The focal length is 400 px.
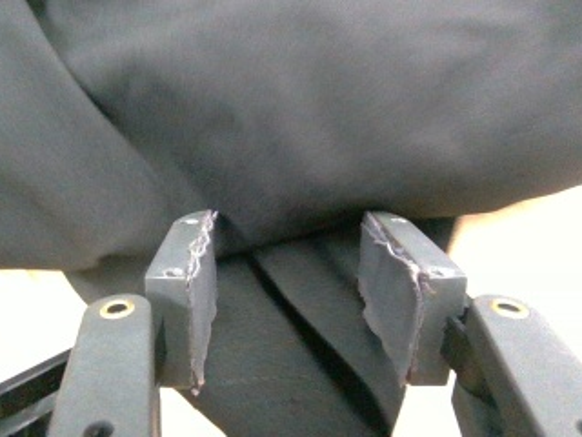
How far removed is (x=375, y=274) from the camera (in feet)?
0.313

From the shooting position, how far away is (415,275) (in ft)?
0.248

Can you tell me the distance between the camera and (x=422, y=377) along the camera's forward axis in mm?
77

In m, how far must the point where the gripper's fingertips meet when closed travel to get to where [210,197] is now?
0.027

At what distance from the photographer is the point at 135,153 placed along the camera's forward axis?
120 mm

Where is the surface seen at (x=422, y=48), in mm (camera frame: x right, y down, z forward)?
(35, -46, 110)

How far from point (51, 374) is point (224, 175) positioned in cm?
7.0

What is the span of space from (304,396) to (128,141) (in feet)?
0.294

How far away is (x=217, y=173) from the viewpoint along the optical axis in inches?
4.58

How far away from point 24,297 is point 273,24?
111mm

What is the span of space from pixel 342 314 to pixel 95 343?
0.065 m

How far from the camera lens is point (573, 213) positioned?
14.5cm

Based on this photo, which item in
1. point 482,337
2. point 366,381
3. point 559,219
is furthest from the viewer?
point 559,219

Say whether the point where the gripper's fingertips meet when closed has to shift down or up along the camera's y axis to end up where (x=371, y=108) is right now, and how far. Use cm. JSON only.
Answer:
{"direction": "up", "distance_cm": 3.6}

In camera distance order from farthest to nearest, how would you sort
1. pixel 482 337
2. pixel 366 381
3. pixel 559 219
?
pixel 559 219 > pixel 366 381 > pixel 482 337

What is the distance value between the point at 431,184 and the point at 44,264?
0.385 feet

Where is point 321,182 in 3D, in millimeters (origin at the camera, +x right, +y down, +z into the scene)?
(8, -10, 112)

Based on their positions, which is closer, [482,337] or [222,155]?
[482,337]

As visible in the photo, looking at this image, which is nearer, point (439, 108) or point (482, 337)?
point (482, 337)

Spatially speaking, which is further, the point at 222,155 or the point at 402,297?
the point at 222,155

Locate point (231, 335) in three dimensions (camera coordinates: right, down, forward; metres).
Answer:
(-0.016, 0.031, 0.105)

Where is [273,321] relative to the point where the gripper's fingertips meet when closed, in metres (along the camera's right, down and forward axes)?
(-0.004, 0.022, -0.003)

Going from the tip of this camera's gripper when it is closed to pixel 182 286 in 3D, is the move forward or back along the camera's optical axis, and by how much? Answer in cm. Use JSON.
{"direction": "back", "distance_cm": 4.1}

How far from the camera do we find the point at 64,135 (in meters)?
0.115

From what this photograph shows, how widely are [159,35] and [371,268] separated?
8.8 centimetres

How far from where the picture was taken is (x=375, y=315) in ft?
0.309

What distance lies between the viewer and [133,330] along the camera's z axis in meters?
0.062
